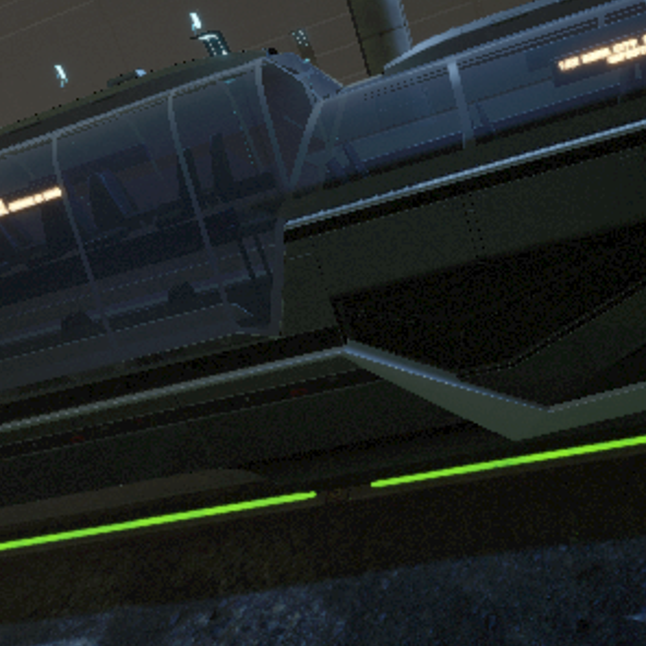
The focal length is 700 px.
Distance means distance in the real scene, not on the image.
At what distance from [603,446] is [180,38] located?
20.6 meters

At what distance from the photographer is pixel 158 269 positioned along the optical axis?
79.3 feet

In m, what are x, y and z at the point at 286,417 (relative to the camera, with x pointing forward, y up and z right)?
(8.02, -1.08, -0.42)

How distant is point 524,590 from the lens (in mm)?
7536

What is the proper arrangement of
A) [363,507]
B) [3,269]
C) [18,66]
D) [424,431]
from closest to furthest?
[424,431] → [3,269] → [363,507] → [18,66]

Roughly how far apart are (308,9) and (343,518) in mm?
18552

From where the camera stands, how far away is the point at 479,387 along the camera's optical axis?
294 inches

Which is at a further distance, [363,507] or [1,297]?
[363,507]

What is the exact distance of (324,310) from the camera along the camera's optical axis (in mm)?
7375

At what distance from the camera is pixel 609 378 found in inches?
289

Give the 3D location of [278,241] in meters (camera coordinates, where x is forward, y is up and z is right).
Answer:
(7.21, 0.85, -0.47)

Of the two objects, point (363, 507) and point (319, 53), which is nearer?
point (363, 507)

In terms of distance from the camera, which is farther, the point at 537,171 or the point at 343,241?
the point at 343,241

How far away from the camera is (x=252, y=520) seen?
1007 centimetres

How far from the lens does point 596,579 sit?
7374 millimetres

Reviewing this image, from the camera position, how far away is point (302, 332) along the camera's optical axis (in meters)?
7.51

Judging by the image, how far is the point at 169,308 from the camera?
380 inches

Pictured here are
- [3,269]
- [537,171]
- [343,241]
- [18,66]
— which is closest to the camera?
[537,171]

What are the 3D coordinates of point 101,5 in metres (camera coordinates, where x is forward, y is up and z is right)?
(23.81, 11.02, -7.70)

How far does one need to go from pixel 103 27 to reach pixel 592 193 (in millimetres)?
22335

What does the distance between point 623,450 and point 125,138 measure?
848 inches

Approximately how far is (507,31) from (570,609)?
19.2 ft

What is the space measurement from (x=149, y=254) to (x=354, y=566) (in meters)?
4.53
